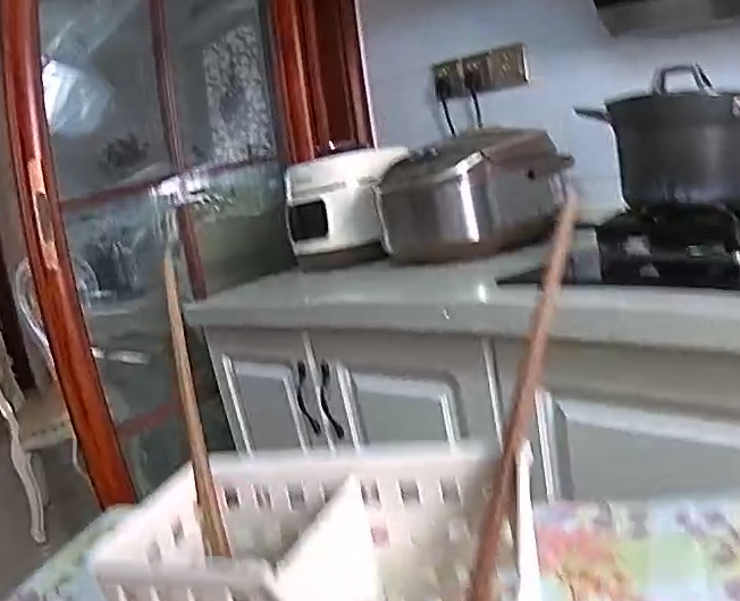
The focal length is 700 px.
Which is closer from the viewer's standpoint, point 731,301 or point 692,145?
point 731,301

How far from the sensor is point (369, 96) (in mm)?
1750

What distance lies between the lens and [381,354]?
3.313 feet

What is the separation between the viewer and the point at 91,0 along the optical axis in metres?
1.41

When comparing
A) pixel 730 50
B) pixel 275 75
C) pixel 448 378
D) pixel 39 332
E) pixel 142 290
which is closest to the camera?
pixel 448 378

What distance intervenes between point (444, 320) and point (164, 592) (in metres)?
0.67

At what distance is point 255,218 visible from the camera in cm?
175.3

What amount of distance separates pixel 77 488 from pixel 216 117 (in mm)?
2063

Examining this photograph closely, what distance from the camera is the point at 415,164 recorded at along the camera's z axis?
46.56 inches

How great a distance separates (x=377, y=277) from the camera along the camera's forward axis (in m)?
1.19

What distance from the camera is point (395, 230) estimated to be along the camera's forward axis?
1.20 metres

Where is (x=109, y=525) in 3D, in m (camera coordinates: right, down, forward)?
(-0.264, 0.202, 0.633)

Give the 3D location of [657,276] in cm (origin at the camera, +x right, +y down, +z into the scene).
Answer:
(33.2, -3.7, 77.5)

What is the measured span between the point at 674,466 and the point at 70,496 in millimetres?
2883

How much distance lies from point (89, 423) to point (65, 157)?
0.56m

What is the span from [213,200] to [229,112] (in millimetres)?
223

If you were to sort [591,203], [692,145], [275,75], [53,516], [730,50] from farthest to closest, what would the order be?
1. [53,516]
2. [275,75]
3. [591,203]
4. [730,50]
5. [692,145]

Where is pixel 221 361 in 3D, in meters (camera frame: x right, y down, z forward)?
(-0.300, 0.111, 1.396)

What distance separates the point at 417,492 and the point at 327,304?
2.602 feet

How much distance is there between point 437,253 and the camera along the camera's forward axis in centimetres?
116.8

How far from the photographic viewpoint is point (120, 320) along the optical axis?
150.9 centimetres

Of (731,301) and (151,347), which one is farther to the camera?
(151,347)

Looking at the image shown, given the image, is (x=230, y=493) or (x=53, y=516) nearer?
(x=230, y=493)
